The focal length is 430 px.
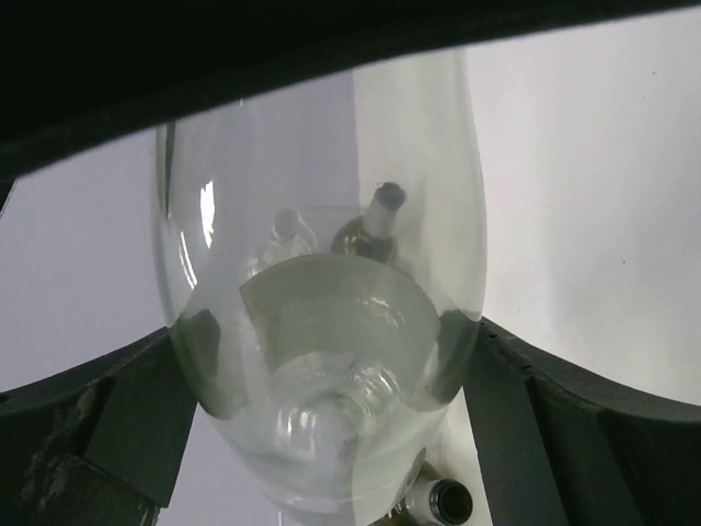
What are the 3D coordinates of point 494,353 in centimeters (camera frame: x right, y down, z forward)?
(3.7, 2.2, 11.1)

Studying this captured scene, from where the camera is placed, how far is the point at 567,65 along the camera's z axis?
0.804 feet

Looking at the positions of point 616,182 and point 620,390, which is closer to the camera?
point 620,390

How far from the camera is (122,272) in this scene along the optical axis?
0.619m

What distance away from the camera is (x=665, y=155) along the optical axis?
186 millimetres

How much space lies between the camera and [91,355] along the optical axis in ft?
1.968

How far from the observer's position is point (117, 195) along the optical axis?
0.627 metres

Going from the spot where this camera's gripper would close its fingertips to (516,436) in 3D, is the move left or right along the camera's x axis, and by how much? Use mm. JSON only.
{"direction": "right", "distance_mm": 44}

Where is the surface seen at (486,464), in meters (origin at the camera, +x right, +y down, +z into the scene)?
(0.037, 0.054, 0.118)

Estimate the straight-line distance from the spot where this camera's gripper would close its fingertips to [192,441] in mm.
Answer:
573

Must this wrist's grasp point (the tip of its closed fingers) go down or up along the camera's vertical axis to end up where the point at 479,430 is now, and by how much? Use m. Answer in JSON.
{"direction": "down", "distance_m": 0.028}

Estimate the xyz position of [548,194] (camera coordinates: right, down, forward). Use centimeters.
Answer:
(12.0, -4.6, 26.4)

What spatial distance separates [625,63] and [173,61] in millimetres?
241

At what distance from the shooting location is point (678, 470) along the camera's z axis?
52mm

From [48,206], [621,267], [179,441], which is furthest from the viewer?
[48,206]

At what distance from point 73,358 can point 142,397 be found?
2.001 ft

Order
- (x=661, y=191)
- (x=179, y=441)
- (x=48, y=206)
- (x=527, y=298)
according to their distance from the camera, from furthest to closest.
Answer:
(x=48, y=206) > (x=527, y=298) > (x=661, y=191) > (x=179, y=441)

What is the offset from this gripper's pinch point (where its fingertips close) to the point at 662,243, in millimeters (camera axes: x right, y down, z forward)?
(143, -30, 39)

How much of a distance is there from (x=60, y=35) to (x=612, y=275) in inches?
9.40

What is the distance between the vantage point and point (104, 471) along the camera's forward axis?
84mm

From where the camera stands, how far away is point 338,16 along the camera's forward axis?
34mm

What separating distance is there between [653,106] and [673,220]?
0.174ft

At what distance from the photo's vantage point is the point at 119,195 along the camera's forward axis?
24.73 inches

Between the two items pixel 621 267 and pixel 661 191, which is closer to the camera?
pixel 661 191

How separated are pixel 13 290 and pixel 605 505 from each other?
730mm

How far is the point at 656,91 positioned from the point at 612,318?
0.107 metres

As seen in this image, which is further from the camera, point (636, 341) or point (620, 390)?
point (636, 341)
